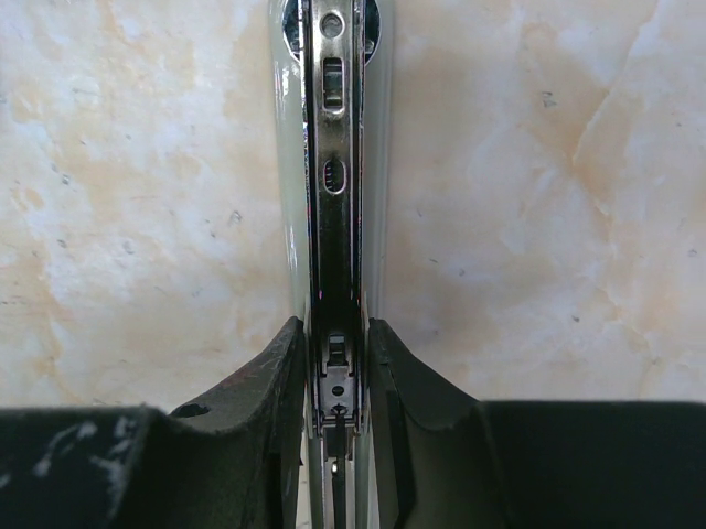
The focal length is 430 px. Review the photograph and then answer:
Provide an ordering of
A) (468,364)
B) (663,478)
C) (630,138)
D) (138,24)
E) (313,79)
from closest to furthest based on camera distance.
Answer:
(663,478), (313,79), (138,24), (630,138), (468,364)

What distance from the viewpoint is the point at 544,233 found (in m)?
0.16

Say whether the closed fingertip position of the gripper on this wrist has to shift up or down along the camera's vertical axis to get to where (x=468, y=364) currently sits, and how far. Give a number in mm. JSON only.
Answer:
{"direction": "down", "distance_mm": 19}

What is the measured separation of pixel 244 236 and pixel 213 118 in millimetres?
40

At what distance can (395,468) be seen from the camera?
0.253ft

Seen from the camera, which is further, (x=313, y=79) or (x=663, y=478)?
(x=313, y=79)

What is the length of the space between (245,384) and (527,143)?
0.400 ft

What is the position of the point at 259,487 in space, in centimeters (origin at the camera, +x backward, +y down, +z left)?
(-6.3, 3.2, 1.4)

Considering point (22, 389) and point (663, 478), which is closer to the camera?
point (663, 478)

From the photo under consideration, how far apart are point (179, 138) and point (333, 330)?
78mm

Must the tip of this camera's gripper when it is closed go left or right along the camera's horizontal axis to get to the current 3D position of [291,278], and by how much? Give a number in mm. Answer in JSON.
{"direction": "left", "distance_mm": 18}

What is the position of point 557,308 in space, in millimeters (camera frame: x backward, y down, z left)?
(-172, 16, -82)

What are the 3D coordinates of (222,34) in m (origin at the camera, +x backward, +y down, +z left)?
(-0.129, -0.070, 0.039)

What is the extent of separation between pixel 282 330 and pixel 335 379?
26 mm

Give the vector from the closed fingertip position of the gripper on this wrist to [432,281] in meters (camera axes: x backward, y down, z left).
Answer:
(-0.014, -0.015, -0.034)

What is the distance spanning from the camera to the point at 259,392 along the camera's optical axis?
8.3 centimetres

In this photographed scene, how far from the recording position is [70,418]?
0.03 metres

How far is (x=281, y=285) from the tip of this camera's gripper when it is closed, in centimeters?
2.8

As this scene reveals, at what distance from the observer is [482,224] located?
157mm

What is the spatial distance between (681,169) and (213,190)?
0.17m

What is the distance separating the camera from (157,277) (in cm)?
15.3

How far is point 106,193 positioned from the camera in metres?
0.14

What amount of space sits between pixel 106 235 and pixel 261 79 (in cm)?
7.4

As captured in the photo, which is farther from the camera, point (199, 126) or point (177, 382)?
point (177, 382)

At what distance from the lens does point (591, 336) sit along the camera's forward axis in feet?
0.59

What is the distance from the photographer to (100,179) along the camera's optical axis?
0.14 meters

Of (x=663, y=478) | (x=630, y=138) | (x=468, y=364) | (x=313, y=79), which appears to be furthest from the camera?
(x=468, y=364)
